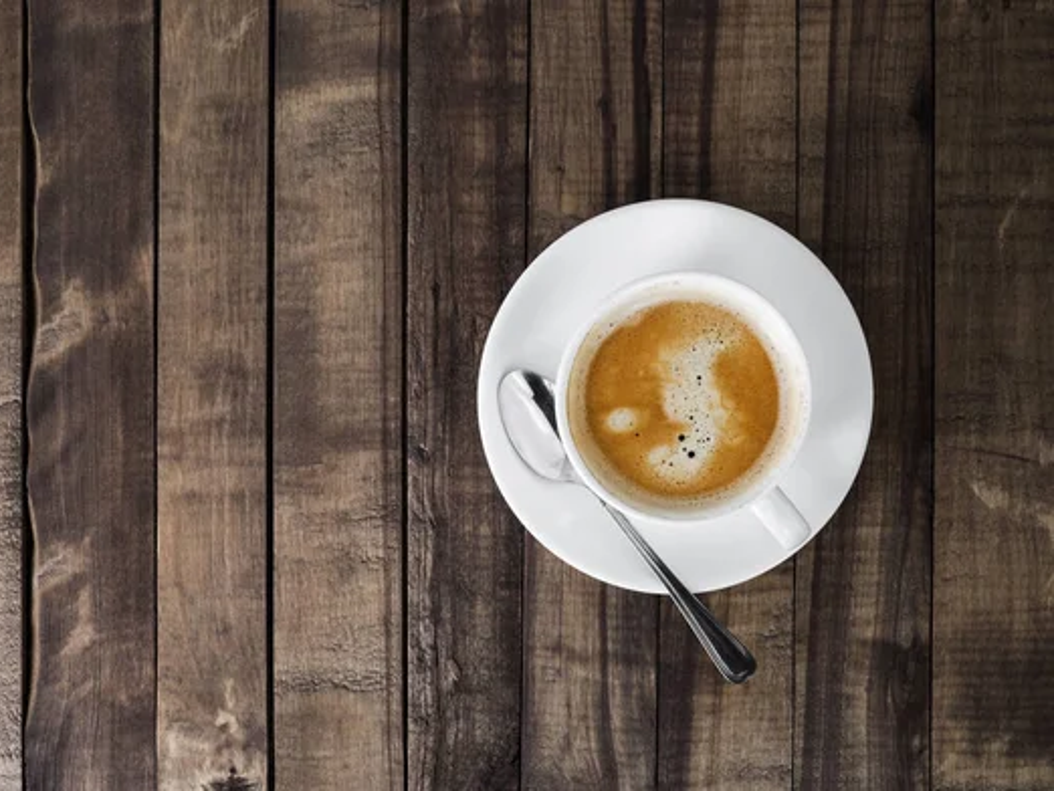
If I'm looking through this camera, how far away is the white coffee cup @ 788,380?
roughly 71.8 centimeters
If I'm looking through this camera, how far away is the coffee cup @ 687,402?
roughly 72.3 centimeters
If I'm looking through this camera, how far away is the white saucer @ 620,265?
roughly 73.4 centimeters
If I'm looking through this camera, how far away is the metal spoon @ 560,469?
roughly 74.1 centimeters
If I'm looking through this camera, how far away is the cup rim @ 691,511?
roughly 72.1 centimeters
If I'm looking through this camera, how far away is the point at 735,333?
roughly 72.0 centimeters
